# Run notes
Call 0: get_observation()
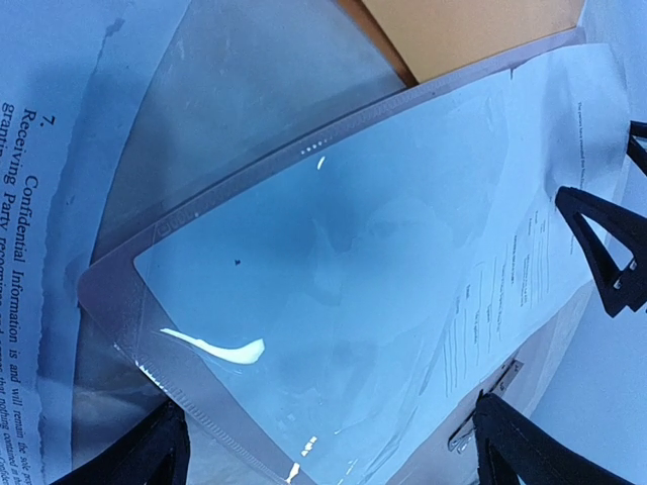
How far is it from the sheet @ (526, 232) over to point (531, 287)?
6.1 cm.
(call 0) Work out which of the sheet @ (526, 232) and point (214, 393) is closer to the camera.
Point (214, 393).
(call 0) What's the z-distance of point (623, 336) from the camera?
49.7 cm.
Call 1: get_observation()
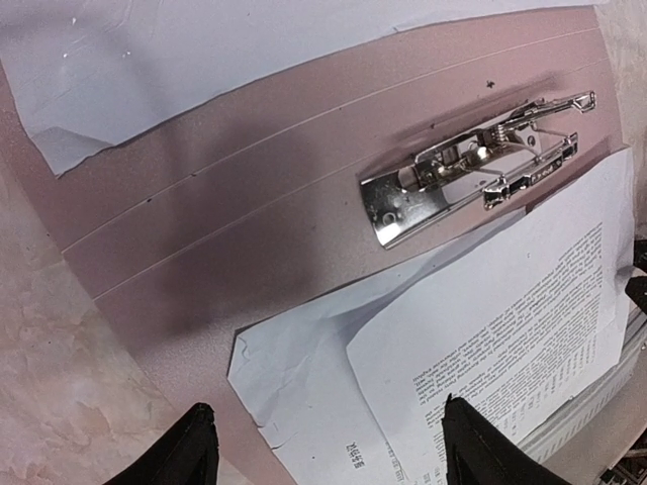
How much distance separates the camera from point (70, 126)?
9.0 cm.
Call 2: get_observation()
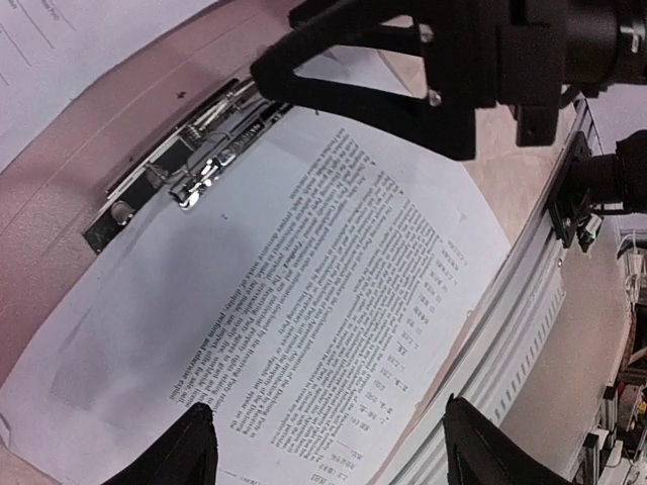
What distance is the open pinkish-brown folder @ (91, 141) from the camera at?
12.6 cm.
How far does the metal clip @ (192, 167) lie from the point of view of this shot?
14.2 cm.
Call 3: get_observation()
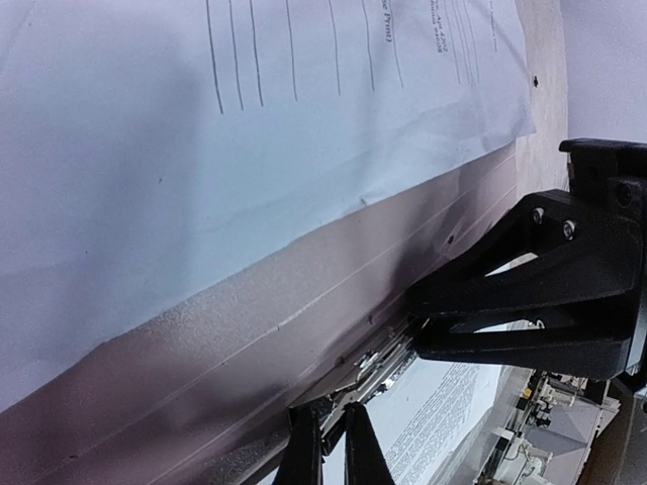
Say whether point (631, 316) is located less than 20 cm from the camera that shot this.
Yes.
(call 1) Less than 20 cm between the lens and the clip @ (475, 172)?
Yes.
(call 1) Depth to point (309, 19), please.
10.5 cm.
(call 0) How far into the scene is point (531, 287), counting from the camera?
23.0 cm.
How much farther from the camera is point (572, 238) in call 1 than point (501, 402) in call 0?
9.8 cm.
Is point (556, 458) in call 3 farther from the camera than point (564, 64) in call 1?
Yes.
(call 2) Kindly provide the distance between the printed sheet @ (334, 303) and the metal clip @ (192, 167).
10.0 cm.
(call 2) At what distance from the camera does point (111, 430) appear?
12.6 cm.
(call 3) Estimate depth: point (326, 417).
10.0 cm.
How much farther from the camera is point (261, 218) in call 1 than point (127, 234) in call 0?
4.8 cm.
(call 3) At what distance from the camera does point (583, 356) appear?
9.7 cm.
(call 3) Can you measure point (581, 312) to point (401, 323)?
7.3 cm.
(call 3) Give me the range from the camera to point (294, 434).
7.7 cm.
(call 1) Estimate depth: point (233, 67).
10.2 cm.
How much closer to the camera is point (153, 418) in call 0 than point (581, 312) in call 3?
3.1 cm.
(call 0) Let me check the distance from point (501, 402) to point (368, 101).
9.3 cm.
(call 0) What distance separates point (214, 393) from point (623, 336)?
73.5 cm.
